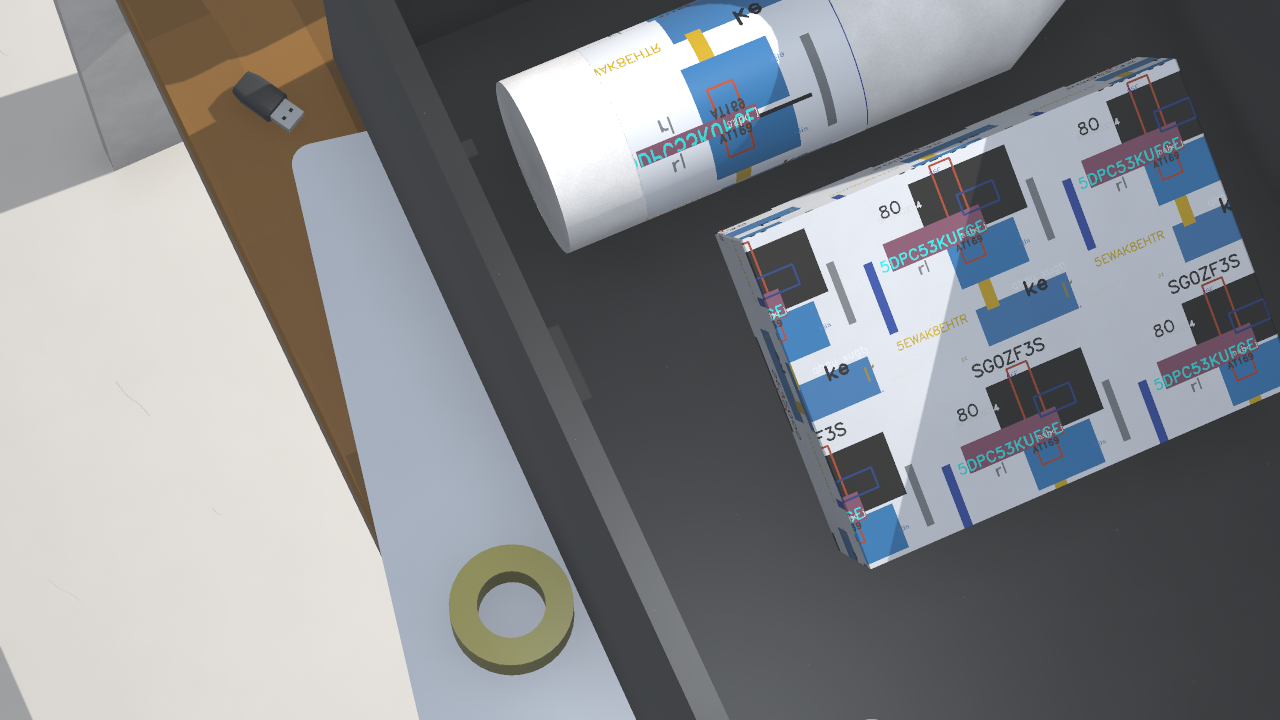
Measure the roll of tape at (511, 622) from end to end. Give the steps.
True size ≈ 6.1 cm
Edges: (511, 544), (511, 674)
Size in the image = 674 - 544 = 130 px
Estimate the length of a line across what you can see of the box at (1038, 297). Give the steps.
True size ≈ 22.5 cm
Edges: (782, 405), (1233, 216)
Size in the image = √((1233 - 782)² + (405 - 216)²) = 489 px
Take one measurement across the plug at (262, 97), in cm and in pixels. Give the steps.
True size ≈ 3.5 cm
Edges: (239, 81), (297, 123)
Size in the image = √((297 - 239)² + (123 - 81)²) = 72 px
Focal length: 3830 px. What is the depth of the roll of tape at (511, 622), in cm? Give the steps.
Distance from the camera = focal length × true size / size in the image = 3830 × 6.1 / 130 = 179.7 cm
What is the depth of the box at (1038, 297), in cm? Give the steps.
Distance from the camera = focal length × true size / size in the image = 3830 × 22.5 / 489 = 176.2 cm
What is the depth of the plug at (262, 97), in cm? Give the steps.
Distance from the camera = focal length × true size / size in the image = 3830 × 3.5 / 72 = 186.2 cm
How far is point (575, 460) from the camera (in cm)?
159.2
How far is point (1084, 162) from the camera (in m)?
1.746
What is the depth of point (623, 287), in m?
1.845
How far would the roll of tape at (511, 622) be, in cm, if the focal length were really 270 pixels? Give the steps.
Distance from the camera = focal length × true size / size in the image = 270 × 6.1 / 130 = 12.7 cm
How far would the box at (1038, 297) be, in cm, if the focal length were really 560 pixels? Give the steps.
Distance from the camera = focal length × true size / size in the image = 560 × 22.5 / 489 = 25.8 cm
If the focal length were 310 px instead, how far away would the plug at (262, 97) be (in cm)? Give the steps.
Distance from the camera = focal length × true size / size in the image = 310 × 3.5 / 72 = 15.1 cm
